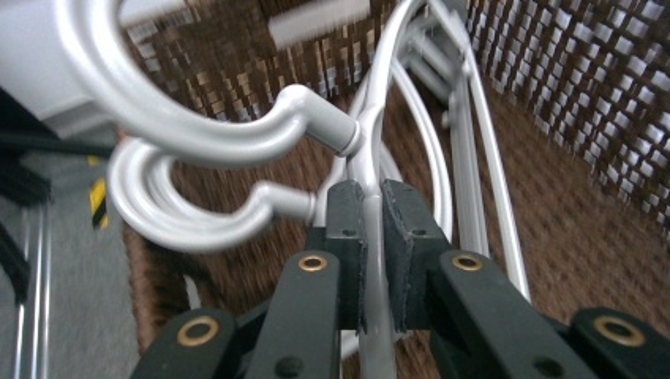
- What depth would a depth sensor at the camera report for the spot at pixel [206, 106]? (in meters) A rough figure will do.
- 0.26 m
- From this vantage point, how far off is the spot at pixel [637, 147]? (in meters) A rough figure will do.
- 0.20 m
- How far would I have to move to get from the spot at pixel [637, 147] to the spot at pixel [92, 362] in a straight line? (in meters) A rough figure will do.
- 1.05 m
- Quick one: the spot at pixel [495, 155] or the spot at pixel [144, 316], which is farther out from the camera?
- The spot at pixel [495, 155]
- depth from camera for the spot at pixel [621, 305]
(in meters) A rough figure will do.
- 0.19 m
